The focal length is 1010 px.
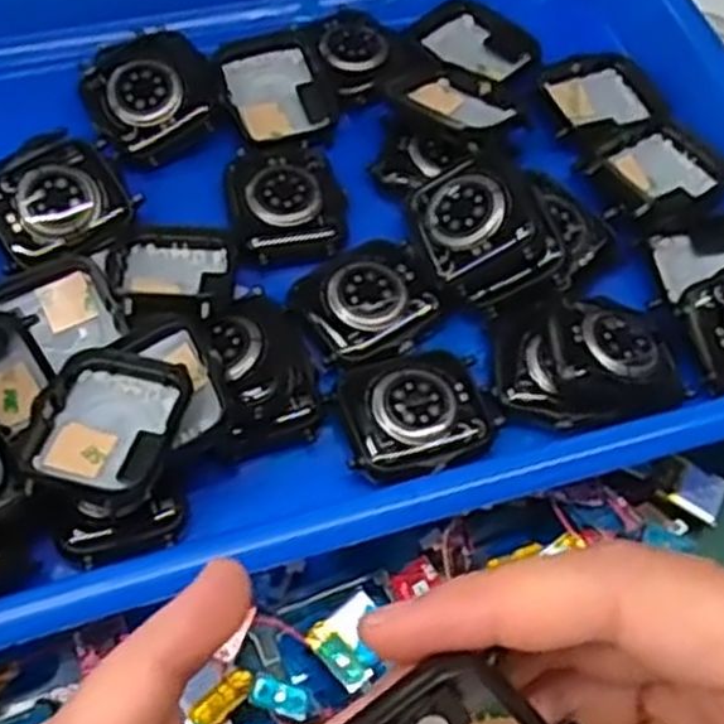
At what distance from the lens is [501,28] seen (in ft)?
1.250

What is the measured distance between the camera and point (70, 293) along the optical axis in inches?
11.80

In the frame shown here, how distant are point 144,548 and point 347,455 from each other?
63mm

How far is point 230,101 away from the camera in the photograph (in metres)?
0.344

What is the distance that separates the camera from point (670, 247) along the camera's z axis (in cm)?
33.4

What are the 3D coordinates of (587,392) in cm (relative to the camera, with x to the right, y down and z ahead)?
(6.5, 0.9, 29.5)

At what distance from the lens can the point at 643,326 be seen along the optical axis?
0.305 meters

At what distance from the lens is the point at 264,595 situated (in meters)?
0.268

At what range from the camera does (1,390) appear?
275 mm

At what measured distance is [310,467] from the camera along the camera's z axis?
0.284 m

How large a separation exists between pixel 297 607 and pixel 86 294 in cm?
11.3

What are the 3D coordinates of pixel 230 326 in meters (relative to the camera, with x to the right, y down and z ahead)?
(-0.038, -0.010, 0.288)

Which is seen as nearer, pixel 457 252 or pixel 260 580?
pixel 260 580

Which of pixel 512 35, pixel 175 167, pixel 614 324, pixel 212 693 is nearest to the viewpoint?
pixel 212 693

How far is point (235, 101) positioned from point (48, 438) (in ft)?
0.494

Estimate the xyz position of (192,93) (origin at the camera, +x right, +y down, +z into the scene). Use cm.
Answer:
(-5.7, -9.0, 33.8)

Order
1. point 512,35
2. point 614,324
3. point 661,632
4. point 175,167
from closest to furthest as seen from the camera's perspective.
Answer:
point 661,632, point 614,324, point 175,167, point 512,35

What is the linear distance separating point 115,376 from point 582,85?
0.209 meters

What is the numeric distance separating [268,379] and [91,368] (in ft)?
0.158

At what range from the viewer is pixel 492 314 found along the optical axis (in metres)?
0.310

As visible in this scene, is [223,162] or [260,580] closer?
[260,580]

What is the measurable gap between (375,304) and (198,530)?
8.9 centimetres
